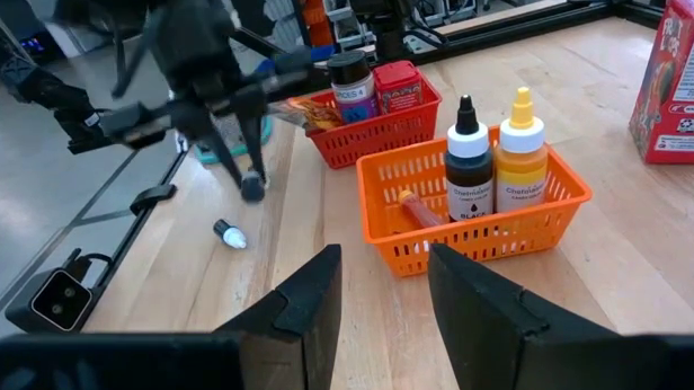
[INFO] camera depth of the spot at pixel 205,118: 30.5 centimeters
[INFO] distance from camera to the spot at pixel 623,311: 22.8 centimeters
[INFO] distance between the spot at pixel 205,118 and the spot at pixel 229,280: 14.7 centimeters
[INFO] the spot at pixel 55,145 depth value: 350.5 centimeters
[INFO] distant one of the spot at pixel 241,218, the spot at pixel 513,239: the spot at pixel 241,218
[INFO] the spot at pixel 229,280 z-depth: 33.8 centimeters
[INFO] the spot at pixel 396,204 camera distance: 35.3 centimeters
